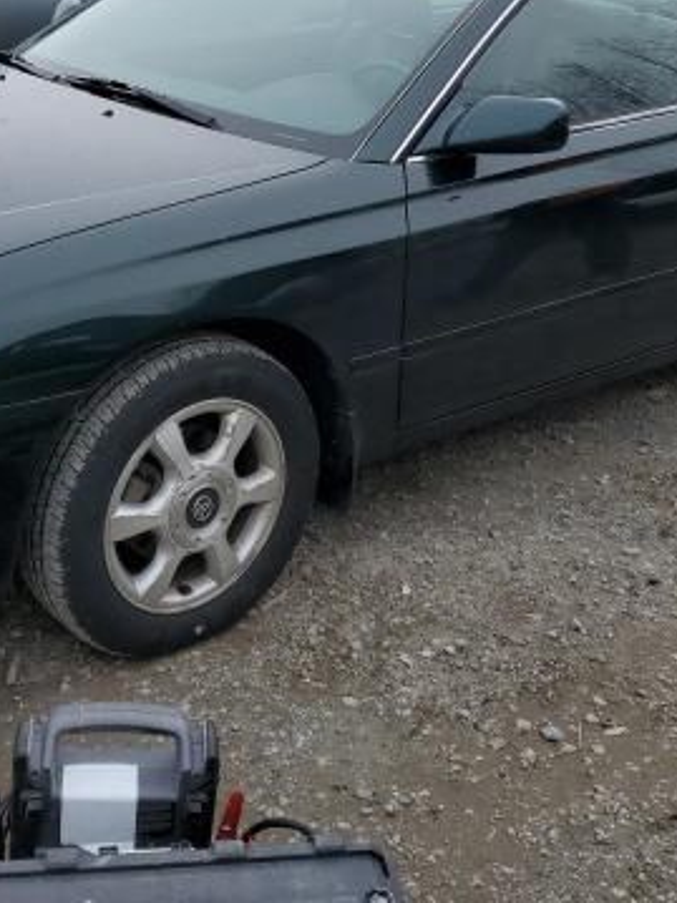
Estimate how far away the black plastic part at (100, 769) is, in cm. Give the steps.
Edges: (11, 778), (221, 778)
True size ≈ 27.2 cm
Size in pixels = 221 - 11 = 210 px
Focal length ≈ 1330 px
Depth = focal length × true size / size in pixels = 1330 × 27.2 / 210 = 172.3 cm
